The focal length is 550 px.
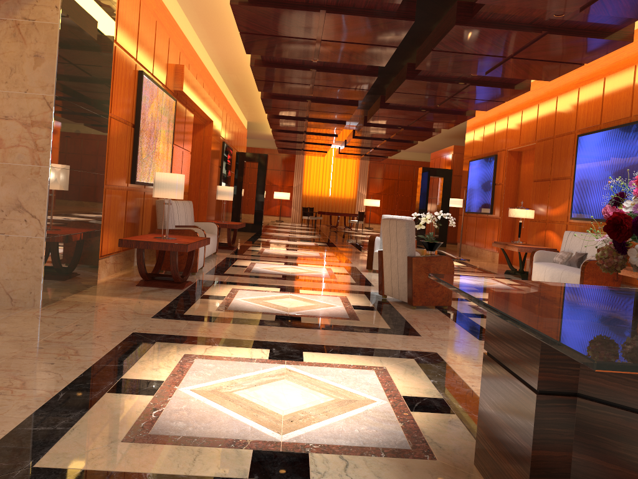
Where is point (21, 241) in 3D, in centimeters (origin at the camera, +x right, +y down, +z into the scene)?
(-250, 20, 464)

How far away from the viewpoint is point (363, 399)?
3059mm

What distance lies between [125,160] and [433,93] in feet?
19.6

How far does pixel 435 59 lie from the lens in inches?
316

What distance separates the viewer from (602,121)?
28.9 feet

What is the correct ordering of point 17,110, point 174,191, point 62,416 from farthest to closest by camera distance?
1. point 174,191
2. point 17,110
3. point 62,416

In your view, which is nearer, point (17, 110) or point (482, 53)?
point (17, 110)

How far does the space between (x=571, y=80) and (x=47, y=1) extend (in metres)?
8.72

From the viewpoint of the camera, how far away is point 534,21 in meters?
6.44

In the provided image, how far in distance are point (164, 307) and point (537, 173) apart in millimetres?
8491

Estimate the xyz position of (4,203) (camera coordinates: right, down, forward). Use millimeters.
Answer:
(-2637, -120, 4623)

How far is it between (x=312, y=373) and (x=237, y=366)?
0.47m

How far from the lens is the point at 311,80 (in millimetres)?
10114

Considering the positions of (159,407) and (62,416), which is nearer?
(62,416)

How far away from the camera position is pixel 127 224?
23.2 ft

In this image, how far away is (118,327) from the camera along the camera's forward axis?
421 cm

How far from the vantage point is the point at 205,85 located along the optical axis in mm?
11920

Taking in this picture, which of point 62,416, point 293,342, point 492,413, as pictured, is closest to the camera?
point 492,413

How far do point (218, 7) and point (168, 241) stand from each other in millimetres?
4982

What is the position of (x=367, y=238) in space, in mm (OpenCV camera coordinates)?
(1676, 734, 19163)

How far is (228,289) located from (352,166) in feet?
75.7

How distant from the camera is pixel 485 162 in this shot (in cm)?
1402

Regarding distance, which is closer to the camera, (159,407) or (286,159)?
(159,407)
